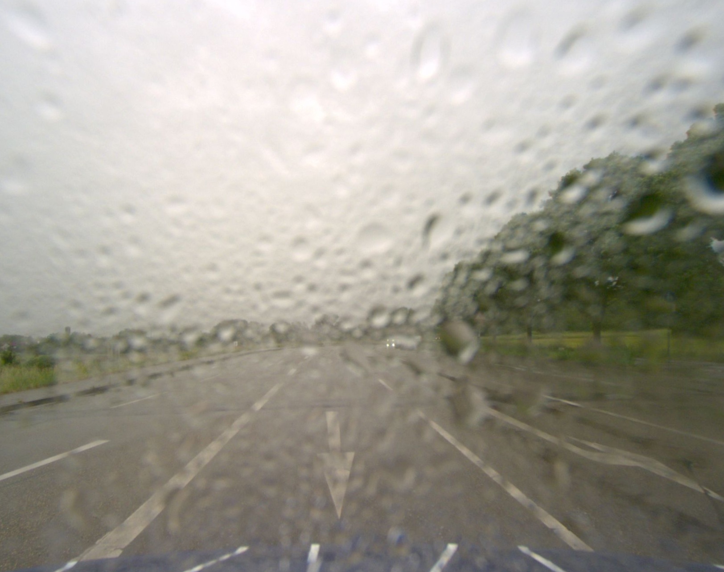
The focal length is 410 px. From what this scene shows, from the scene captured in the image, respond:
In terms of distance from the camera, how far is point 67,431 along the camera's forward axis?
7266mm

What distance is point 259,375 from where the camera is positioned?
57.0ft

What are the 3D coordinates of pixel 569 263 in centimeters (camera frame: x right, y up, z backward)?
(1180, 110, -2567)

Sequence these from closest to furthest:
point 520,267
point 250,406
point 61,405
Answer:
point 250,406 < point 61,405 < point 520,267

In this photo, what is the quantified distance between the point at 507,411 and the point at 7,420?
12266mm

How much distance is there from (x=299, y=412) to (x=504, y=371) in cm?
1119

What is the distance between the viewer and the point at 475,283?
129 feet

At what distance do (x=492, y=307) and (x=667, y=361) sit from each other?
81.1 feet

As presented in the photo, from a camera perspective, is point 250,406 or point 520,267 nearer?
point 250,406

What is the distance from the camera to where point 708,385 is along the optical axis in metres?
13.2

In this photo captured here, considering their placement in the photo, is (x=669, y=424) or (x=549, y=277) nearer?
(x=669, y=424)

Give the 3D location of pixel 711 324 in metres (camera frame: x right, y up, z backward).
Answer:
(43.18, -5.42, -56.39)

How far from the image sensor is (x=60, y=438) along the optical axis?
6.70 metres

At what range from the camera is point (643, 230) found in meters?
19.5

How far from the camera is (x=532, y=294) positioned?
3445 centimetres

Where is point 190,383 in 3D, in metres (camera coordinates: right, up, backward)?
(-7.02, -3.95, -15.35)

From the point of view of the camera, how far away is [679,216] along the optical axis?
59.3ft

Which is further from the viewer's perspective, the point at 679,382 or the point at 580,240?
the point at 580,240

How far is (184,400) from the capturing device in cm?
1090

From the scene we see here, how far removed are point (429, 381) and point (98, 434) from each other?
33.1 feet

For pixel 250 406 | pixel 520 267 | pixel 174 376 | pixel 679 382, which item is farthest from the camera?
pixel 520 267

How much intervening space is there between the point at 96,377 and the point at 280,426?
13.8 metres

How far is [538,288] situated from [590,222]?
1005 cm
